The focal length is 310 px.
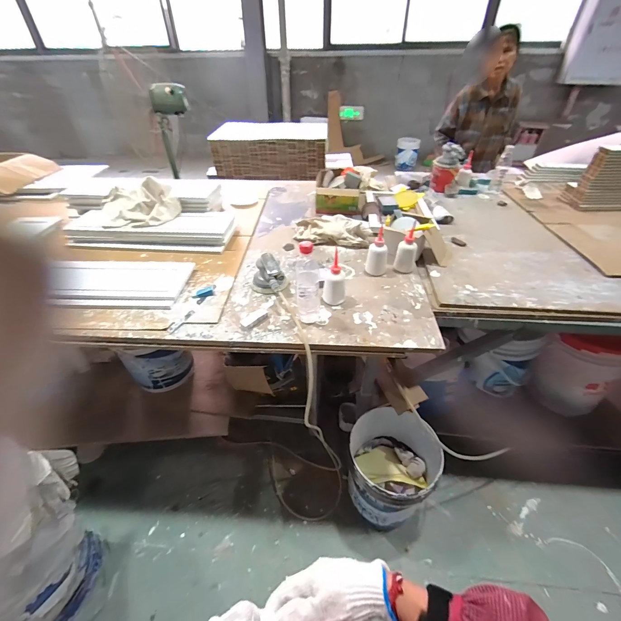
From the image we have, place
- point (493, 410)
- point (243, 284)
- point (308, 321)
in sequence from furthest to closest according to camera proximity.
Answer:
point (493, 410), point (243, 284), point (308, 321)

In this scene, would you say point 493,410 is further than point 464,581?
Yes

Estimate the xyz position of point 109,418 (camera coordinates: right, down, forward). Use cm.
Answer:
(-87.0, 46.7, 134.6)

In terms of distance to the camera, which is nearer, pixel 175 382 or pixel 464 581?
pixel 464 581

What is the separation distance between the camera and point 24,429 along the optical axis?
1225 millimetres

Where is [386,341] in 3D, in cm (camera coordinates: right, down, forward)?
(18.9, 7.8, 76.9)

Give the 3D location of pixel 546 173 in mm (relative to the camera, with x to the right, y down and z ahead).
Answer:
(1262, -733, 1660)

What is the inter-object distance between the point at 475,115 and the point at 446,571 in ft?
7.459

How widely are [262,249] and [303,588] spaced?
0.949 m

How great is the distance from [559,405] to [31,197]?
8.444 feet

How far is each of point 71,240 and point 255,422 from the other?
3.199ft

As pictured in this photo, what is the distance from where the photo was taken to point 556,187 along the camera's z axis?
5.137 ft

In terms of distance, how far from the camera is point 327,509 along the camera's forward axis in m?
1.203

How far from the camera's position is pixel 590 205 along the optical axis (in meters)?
1.312

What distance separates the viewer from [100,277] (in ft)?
2.888

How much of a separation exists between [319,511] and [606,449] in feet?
3.954

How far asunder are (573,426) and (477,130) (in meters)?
1.749

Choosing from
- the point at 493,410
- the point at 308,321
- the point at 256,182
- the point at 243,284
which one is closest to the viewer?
the point at 308,321

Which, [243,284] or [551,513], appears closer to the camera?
[243,284]

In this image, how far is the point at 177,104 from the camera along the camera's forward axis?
1.651 meters

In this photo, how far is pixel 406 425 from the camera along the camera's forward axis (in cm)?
123.7

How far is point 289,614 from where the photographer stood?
0.350 meters

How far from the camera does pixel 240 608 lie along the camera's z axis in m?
0.309
